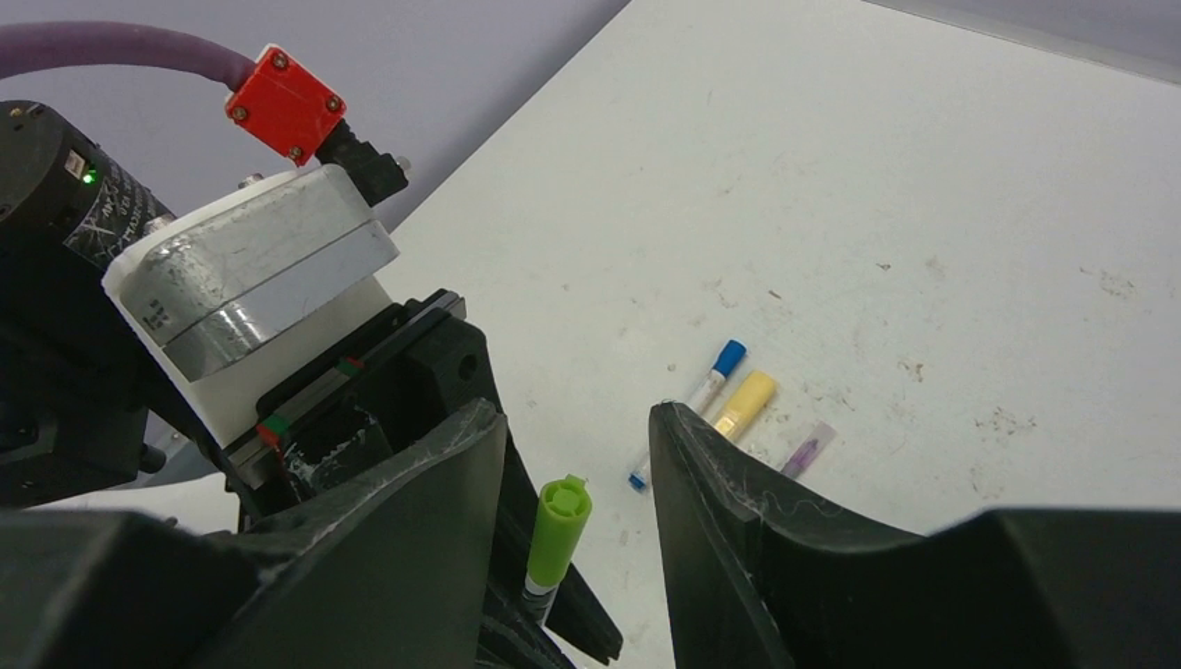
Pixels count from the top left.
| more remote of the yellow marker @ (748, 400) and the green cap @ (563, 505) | The yellow marker |
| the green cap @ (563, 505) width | 1 centimeter |
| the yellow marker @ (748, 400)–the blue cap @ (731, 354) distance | 4 centimeters |
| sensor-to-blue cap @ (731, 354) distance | 50 centimeters |
